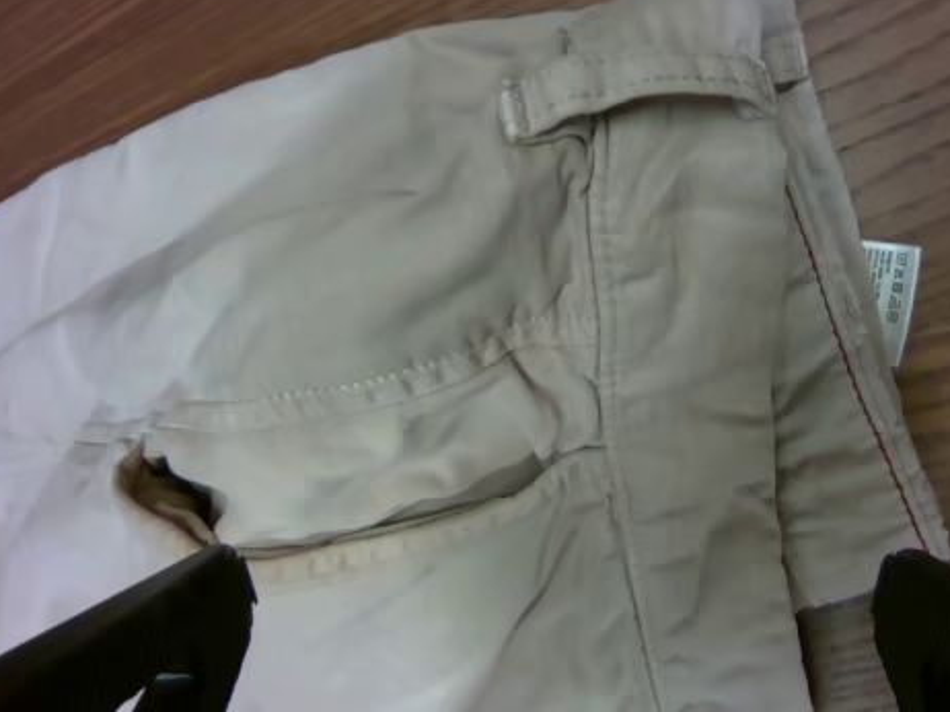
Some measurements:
Q1. Does the hand's line of travel pass the white label at (x=889, y=291) at a distance of 2 inches or less? Yes or no?
A1. No.

Q2. How far is the white label at (x=889, y=291) in front of your fingers, counting only the direction they point? Roughly is fine.
A2. Approx. 5 inches.

